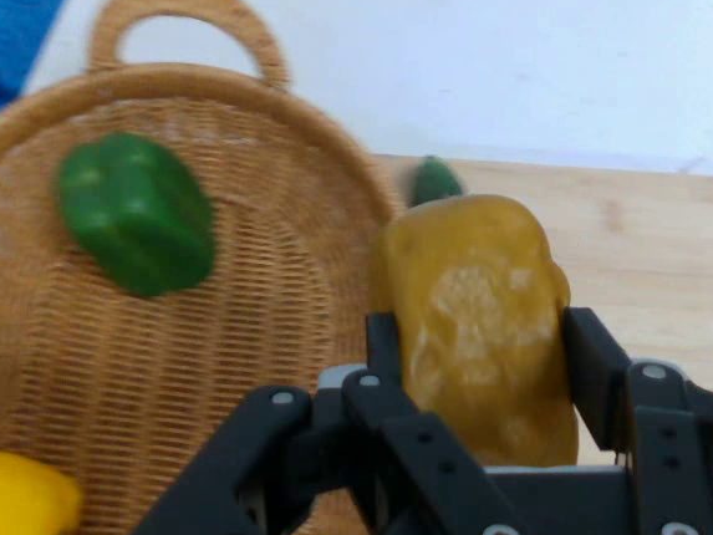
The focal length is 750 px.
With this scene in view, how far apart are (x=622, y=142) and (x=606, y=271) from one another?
0.329 feet

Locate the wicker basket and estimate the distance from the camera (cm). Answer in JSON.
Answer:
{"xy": [270, 341], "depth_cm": 43.5}

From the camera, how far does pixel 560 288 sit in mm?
190

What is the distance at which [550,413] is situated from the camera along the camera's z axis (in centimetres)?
17.7

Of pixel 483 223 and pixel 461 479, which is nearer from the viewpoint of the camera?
pixel 461 479

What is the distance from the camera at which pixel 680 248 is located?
18.67 inches

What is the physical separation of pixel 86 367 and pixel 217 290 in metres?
0.08

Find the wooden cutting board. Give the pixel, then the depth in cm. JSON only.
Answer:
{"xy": [657, 240], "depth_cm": 47.5}

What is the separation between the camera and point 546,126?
1.687ft

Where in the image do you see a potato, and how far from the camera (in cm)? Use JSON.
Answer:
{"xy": [475, 321], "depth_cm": 17.7}

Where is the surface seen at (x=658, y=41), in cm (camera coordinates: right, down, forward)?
(21.7, -16.2, 54.4)

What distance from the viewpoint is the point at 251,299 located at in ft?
1.46

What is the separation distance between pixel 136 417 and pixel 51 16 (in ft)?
1.05

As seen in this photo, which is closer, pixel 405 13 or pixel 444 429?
pixel 444 429

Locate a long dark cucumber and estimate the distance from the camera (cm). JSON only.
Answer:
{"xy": [434, 179], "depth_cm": 44.4}

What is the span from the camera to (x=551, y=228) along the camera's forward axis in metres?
0.47

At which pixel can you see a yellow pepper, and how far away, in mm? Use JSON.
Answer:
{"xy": [11, 509], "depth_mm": 335}

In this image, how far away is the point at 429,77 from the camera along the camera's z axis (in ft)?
1.73

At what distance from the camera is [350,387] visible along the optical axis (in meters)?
0.14

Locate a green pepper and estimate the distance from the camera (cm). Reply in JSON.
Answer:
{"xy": [137, 214], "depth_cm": 37.6}

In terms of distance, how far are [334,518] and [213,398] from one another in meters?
0.09

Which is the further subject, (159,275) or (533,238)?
(159,275)

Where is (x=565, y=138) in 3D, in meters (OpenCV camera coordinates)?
(0.141, -0.087, 0.510)
